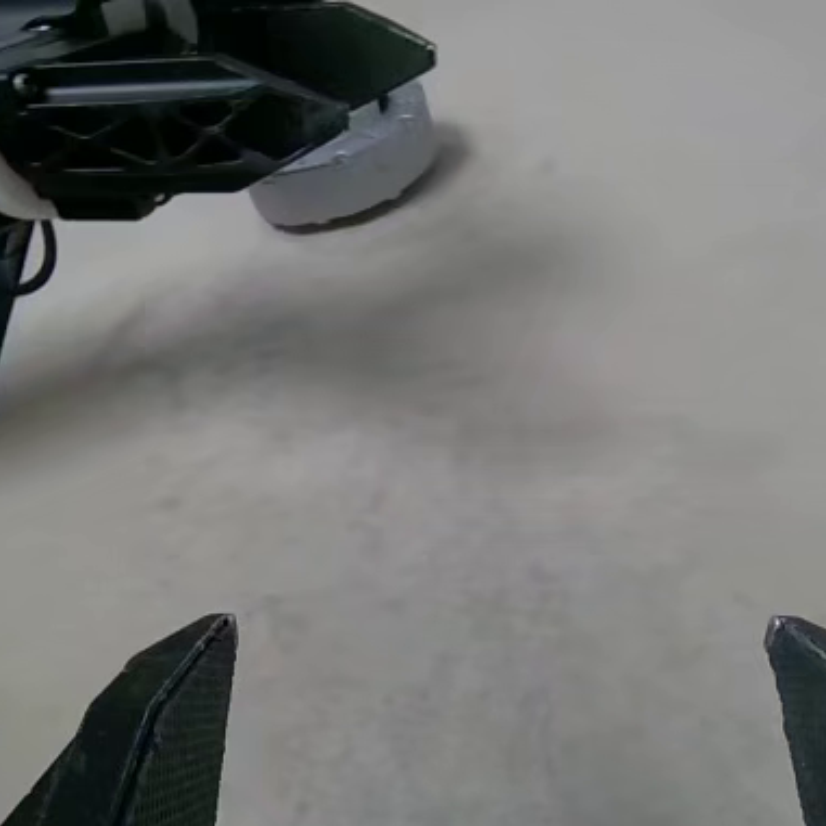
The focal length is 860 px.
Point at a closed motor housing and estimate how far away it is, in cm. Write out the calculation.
Pixel: (345, 159)
Edge pixels: (257, 213), (434, 125)
Apparent size = √((434 - 257)² + (213 - 125)²) = 198 px
Actual size ≈ 8.0 cm
Distance from the camera = focal length × actual size / apparent size = 860 × 8.0 / 198 = 34.7 cm
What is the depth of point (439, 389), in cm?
26.3
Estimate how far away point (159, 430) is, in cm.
28.4
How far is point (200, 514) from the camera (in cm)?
25.2
